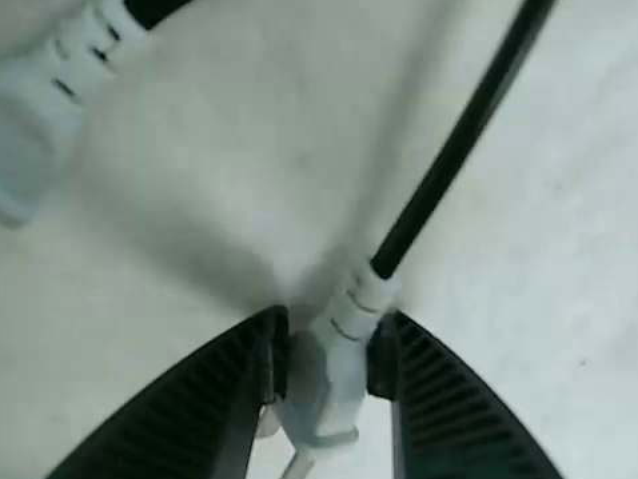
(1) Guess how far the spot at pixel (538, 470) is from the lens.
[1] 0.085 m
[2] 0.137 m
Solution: 1
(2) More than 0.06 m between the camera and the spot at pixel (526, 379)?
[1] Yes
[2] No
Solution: 1
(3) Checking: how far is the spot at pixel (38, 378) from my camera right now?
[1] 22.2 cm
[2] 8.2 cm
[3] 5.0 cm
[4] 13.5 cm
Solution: 4
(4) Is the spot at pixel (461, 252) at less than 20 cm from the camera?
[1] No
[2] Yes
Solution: 2
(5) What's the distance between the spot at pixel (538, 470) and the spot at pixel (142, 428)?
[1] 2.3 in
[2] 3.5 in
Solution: 1
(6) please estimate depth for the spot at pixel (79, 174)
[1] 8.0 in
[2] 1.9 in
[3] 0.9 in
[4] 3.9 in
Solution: 4
